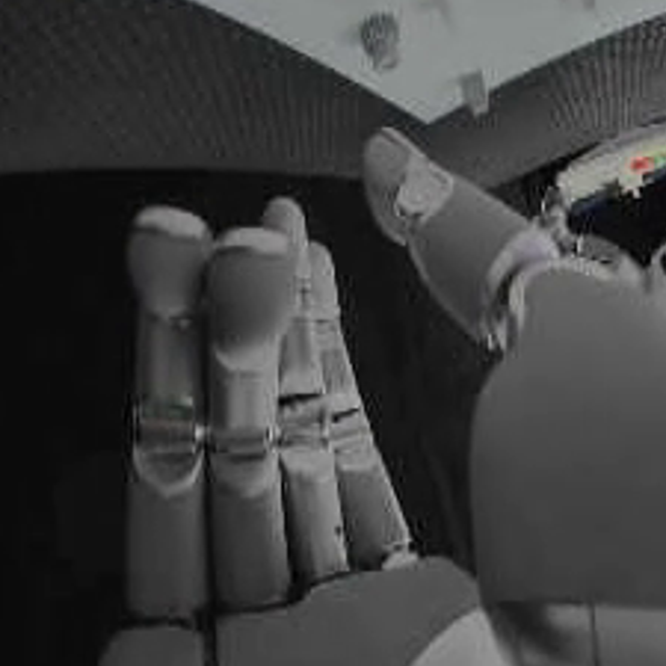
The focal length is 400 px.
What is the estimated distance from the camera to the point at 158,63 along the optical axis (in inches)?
7.06

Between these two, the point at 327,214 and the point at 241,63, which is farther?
the point at 327,214

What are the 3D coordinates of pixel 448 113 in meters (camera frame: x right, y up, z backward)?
(0.104, 0.167, -0.344)

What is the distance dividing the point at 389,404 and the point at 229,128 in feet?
2.15

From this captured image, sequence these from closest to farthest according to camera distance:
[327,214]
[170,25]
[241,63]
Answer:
[170,25] < [241,63] < [327,214]

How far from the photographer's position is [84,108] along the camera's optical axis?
18.5 cm

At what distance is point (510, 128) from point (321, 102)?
274 mm

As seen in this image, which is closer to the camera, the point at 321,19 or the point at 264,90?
the point at 321,19

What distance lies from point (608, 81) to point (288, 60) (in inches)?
13.71

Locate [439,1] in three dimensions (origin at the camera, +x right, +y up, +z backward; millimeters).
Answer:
(52, 146, -184)

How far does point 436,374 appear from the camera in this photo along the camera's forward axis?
1.00 meters

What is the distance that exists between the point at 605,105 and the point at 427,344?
0.67m

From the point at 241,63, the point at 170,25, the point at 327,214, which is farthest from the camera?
the point at 327,214

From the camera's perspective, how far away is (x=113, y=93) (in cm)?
18.5

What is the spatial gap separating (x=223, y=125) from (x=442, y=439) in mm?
836

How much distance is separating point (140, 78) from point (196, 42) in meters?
0.04

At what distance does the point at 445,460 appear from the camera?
932mm

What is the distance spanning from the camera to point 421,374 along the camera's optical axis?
37.46 inches

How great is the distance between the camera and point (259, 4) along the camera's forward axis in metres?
0.16

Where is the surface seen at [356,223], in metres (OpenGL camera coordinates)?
(0.051, 0.201, -0.905)

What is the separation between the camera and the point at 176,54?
179 millimetres

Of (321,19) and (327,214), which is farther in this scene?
(327,214)

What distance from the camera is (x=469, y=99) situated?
10.55 inches
